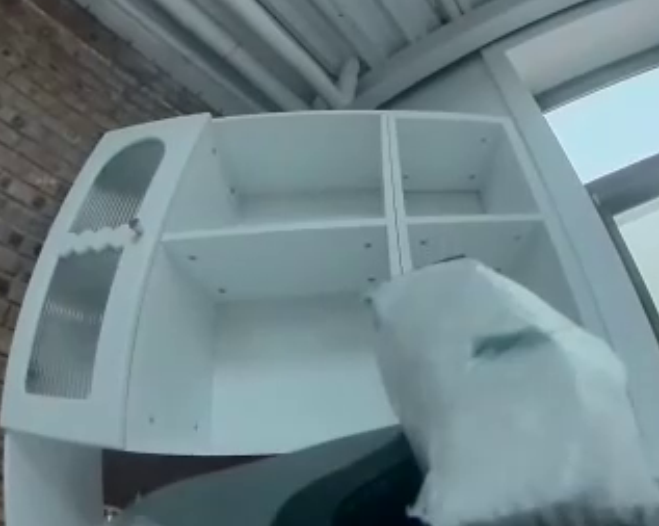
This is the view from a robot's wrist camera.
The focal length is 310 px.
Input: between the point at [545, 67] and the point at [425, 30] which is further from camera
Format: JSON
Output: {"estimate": "point at [425, 30]"}
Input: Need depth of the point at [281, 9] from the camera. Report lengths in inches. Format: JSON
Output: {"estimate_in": 51.6}
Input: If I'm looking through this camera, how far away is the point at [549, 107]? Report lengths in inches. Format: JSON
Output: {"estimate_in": 44.3}
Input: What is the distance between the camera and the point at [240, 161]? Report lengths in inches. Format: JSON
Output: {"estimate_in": 31.6}
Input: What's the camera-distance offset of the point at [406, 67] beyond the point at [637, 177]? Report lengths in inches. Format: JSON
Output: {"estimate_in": 24.1}
